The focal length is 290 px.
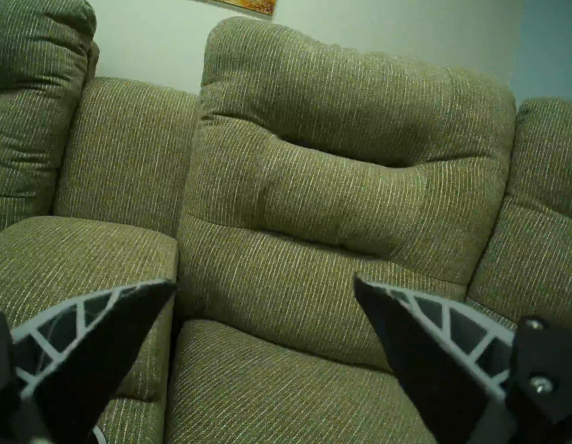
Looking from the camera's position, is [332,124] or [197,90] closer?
[332,124]

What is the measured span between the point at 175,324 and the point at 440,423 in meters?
0.645

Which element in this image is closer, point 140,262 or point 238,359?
point 140,262

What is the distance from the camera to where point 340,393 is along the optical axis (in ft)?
1.560

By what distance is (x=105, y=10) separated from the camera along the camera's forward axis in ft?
2.450

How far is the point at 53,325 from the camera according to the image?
0.062 metres

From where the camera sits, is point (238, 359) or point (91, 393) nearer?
point (91, 393)

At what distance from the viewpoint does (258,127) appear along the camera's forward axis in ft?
1.956

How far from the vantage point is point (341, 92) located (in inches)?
22.18

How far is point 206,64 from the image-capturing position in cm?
62.8

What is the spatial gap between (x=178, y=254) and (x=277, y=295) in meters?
0.226

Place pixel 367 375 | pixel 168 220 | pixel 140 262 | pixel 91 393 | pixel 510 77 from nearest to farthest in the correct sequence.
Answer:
1. pixel 91 393
2. pixel 140 262
3. pixel 367 375
4. pixel 168 220
5. pixel 510 77

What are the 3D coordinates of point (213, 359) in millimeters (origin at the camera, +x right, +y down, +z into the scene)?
(-121, 236, 480)

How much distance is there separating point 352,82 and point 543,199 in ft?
1.430

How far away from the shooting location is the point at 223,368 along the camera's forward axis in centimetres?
46.2

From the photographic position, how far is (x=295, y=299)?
558 mm

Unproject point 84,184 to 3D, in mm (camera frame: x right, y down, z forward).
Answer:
(-456, -83, 592)

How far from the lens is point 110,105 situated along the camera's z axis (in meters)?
0.608

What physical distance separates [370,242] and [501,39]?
1.285m

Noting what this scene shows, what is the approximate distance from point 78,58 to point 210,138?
1.223 feet

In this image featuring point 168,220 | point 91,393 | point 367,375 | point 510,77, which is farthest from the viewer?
point 510,77

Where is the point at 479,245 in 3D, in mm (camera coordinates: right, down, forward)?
(377, 47, 547)

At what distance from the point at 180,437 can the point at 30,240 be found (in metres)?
0.356
